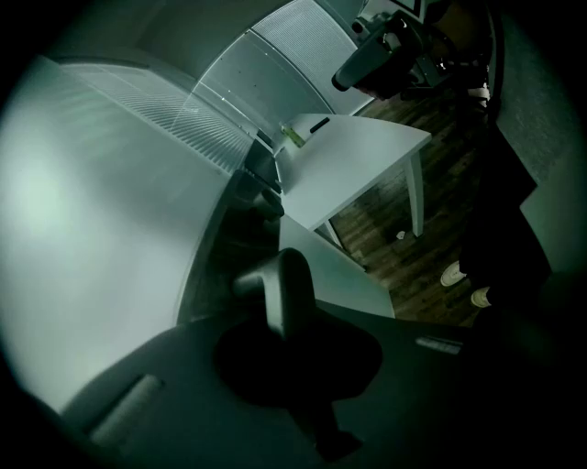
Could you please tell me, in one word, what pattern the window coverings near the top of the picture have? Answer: Striped
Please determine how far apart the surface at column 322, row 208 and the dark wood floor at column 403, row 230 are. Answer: 800 millimetres
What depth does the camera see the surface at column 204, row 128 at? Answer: 552 millimetres
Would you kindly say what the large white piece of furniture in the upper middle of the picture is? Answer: It is a white table.
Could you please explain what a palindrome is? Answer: A palindrome is a word or phrase that reads the same forwards and backwards, such as "level".
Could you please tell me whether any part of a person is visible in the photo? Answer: Yes, on the right side.
